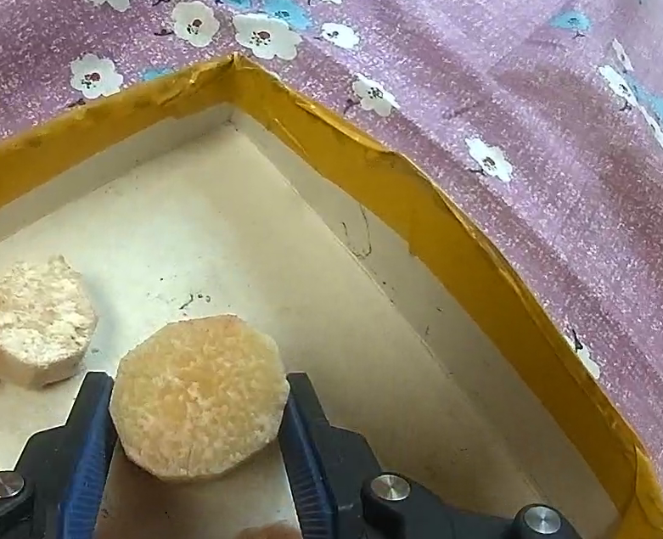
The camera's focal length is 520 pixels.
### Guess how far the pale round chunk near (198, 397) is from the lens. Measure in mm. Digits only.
101

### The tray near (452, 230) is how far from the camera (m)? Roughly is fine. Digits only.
0.12

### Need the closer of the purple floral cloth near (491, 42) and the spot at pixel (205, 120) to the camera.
spot at pixel (205, 120)

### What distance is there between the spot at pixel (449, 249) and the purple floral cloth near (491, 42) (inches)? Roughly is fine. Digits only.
6

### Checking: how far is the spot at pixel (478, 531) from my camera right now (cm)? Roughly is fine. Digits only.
8

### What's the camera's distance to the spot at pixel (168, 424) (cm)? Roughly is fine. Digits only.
10

